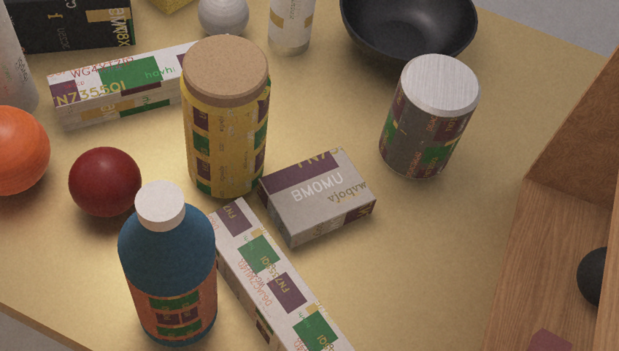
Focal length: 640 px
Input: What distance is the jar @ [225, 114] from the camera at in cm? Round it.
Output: 50
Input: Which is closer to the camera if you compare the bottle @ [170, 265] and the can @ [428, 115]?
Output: bottle
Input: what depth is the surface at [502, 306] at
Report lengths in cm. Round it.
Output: 58
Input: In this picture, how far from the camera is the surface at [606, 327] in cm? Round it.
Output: 33
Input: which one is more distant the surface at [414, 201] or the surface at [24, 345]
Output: surface at [24, 345]
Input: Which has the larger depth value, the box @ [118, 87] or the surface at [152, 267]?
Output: box @ [118, 87]
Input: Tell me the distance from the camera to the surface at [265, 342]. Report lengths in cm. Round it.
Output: 54
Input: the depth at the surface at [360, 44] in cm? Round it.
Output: 68
